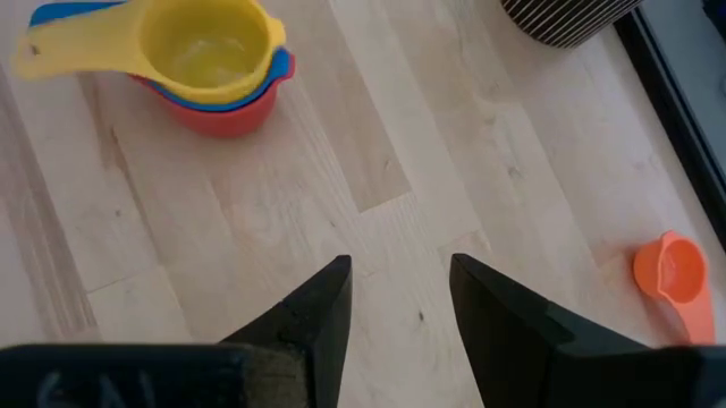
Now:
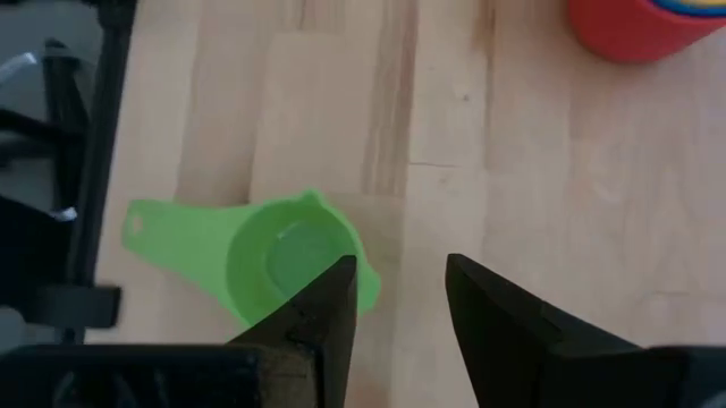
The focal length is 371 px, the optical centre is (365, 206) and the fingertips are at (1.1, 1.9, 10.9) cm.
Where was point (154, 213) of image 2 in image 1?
out of view
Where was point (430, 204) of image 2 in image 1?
[123, 317]
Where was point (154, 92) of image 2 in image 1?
out of view
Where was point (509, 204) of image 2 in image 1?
[195, 282]
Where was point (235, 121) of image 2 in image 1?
out of view
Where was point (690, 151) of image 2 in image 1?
[312, 177]
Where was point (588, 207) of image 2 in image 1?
[258, 255]
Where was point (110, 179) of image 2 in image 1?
out of view
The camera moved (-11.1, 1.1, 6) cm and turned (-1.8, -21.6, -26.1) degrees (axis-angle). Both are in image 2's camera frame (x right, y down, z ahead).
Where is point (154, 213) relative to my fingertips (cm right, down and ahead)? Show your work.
Match in image 1: out of view, so can't triangulate
Estimated depth ~ 19.4 cm
Right of the camera = (x - centre x) * depth / focal length = (154 - 365) * 19.4 / 371 = -11.0 cm
Down from the camera = (y - centre y) * depth / focal length = (213 - 206) * 19.4 / 371 = 0.4 cm
Offset = (right, down, depth) - fingertips = (-11.0, 0.4, 19.4) - (1.1, 1.9, 10.9) = (-12.1, -1.5, 8.5) cm
Between the fingers? no
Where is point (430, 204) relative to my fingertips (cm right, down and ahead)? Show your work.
Match in image 1: (123, 317)
Lens distortion: small
Without the rotation = (123, 317) rotated by (1.8, 21.6, 26.1) degrees = (270, 218)
Shift in x = 270 - 430 = -160 px
Pixels from centre = 270 - 365 = -95 px
Depth = (focal length * move right - pixels from centre * move ahead) / shift = (371 * (-11.1) - (-95) * 6) / (-160) = (-4118.1 - (-570)) / (-160) = -3548.1 / (-160) = 22.2 cm
Right of the camera = (x - centre x) * depth / focal length = (430 - 365) * 22.2 / 371 = 3.9 cm
Down from the camera = (y - centre y) * depth / focal length = (204 - 206) * 22.2 / 371 = -0.1 cm
Offset = (right, down, depth) - fingertips = (3.9, -0.1, 22.2) - (1.1, 1.9, 10.9) = (2.8, -2.0, 11.3) cm
Between the fingers? no
